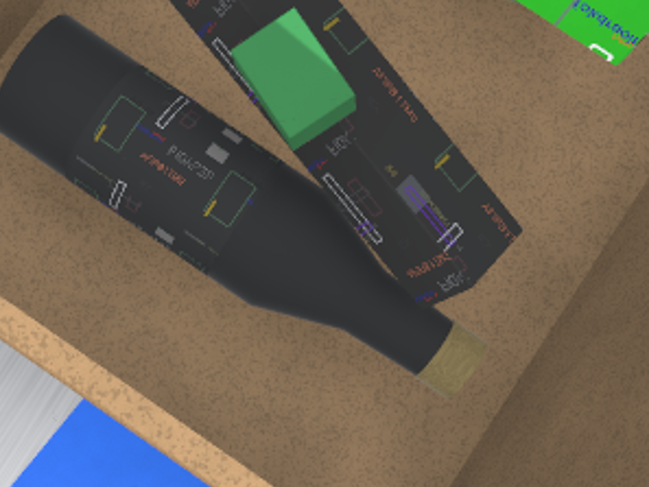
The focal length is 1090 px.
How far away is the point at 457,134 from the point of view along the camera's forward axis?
533 mm

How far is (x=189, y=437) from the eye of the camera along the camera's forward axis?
274 millimetres

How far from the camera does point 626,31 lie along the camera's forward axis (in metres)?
0.44

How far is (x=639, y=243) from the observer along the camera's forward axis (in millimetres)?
484

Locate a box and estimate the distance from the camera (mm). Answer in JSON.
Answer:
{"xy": [387, 125], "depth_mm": 447}

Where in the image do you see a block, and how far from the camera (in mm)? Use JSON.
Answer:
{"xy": [293, 79], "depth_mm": 414}

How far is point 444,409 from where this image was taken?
50.7 centimetres

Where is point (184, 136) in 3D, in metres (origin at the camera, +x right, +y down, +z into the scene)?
(-0.058, -0.044, 0.452)

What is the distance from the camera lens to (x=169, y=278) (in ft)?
1.64

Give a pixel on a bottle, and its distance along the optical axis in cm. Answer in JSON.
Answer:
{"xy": [215, 197], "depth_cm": 44.8}

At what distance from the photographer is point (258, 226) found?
0.45m

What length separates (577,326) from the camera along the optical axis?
484 mm
